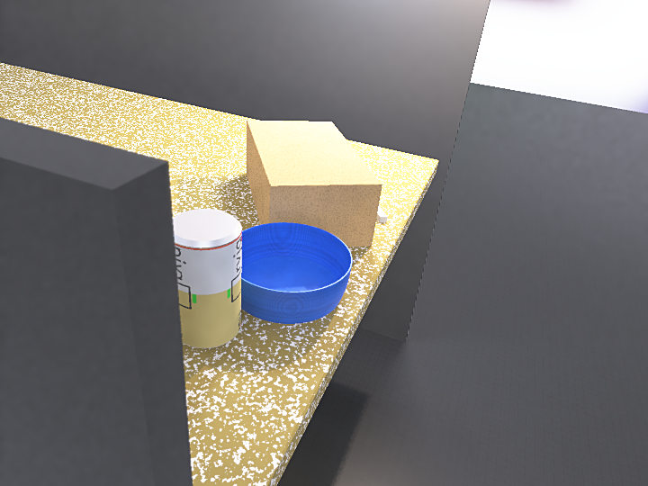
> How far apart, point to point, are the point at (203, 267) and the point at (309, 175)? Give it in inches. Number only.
9
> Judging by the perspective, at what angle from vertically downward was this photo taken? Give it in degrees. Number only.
59
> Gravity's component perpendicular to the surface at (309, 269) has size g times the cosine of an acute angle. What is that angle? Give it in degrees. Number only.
0
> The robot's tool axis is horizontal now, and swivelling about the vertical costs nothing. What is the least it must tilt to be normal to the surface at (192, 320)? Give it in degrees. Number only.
0
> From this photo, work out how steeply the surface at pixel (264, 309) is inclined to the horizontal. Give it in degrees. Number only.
80
